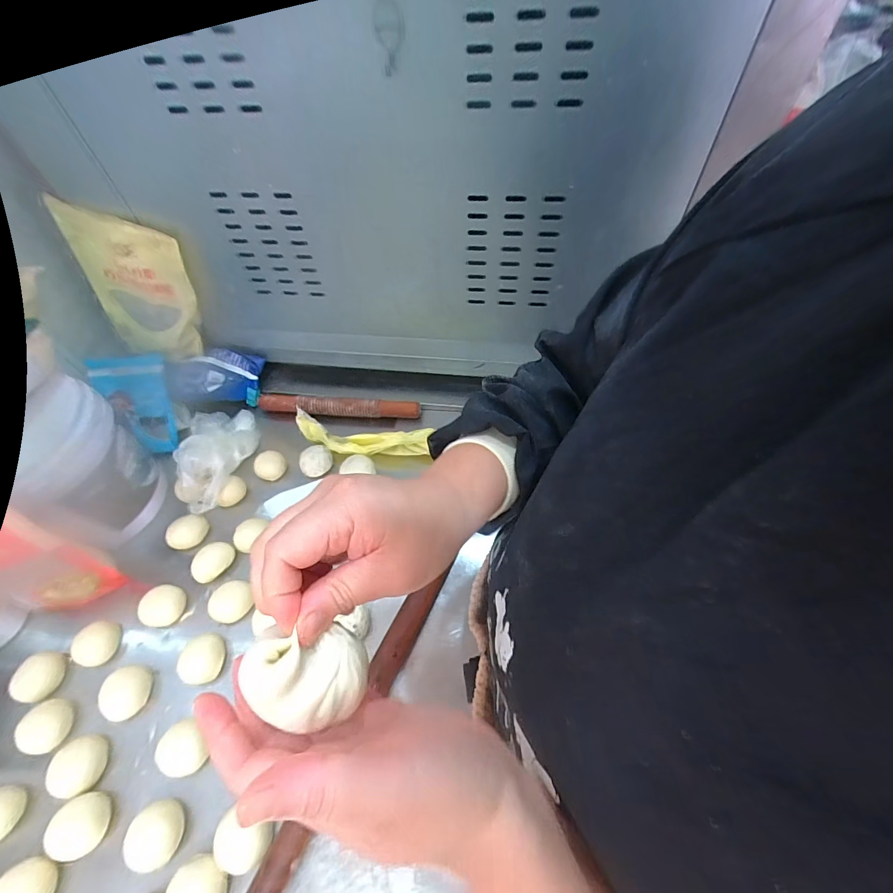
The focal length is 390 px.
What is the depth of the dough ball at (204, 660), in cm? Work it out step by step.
Edges: (202, 635), (201, 686)
Physical size ≈ 6.4 cm
Size in the image = √((202 - 201)² + (686 - 635)²) = 51 px
Depth = focal length × physical size / size in the image = 390 × 6.4 / 51 = 48.9 cm
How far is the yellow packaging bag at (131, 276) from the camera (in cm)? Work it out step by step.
Edges: (41, 196), (202, 352)
Physical size ≈ 36.3 cm
Size in the image = √((202 - 41)² + (352 - 196)²) = 224 px
Depth = focal length × physical size / size in the image = 390 × 36.3 / 224 = 63.2 cm
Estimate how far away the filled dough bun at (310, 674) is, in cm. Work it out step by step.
Edges: (236, 678), (368, 678)
Physical size ≈ 5.9 cm
Size in the image = 368 - 236 = 132 px
Depth = focal length × physical size / size in the image = 390 × 5.9 / 132 = 17.4 cm
